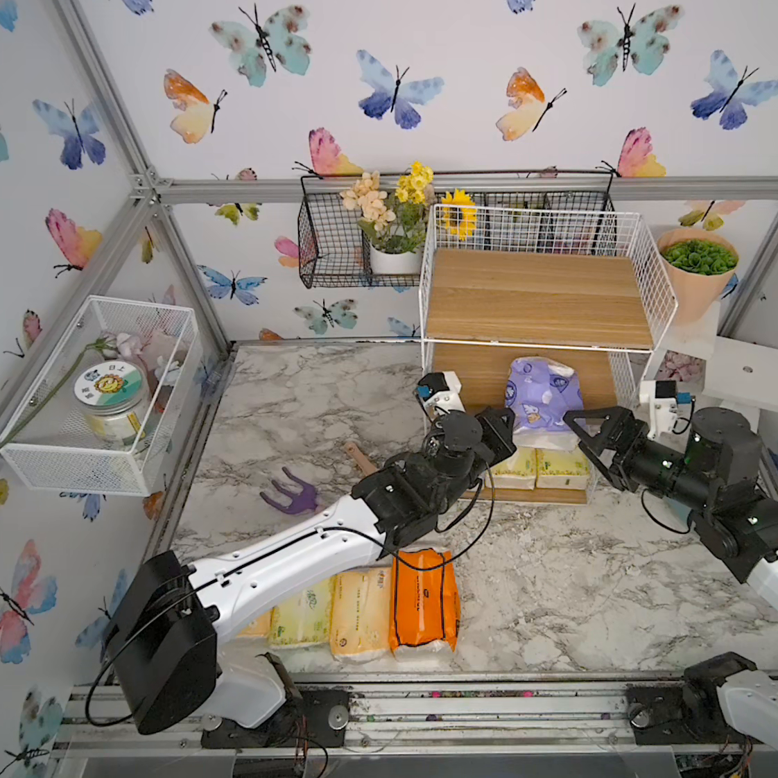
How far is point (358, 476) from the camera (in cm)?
100.9
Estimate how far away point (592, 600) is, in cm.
86.4
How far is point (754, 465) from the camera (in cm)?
54.6
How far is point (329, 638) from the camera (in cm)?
78.7
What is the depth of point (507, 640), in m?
0.822
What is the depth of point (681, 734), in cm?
73.4
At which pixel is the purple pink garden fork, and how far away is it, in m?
(299, 503), 0.971 m
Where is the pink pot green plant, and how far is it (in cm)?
(702, 269), 85.1 cm
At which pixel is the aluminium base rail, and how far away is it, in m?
(464, 715), 0.762 m
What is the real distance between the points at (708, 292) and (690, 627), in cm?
54.6
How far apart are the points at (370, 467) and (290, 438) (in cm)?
19.0
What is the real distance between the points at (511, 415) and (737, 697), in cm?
44.0
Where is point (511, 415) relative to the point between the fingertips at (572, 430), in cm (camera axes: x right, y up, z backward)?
-8.1, 2.0, -2.6
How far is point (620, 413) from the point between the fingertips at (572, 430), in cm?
10.0
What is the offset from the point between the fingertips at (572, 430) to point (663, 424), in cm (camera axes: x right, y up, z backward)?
10.5, 1.1, 5.2
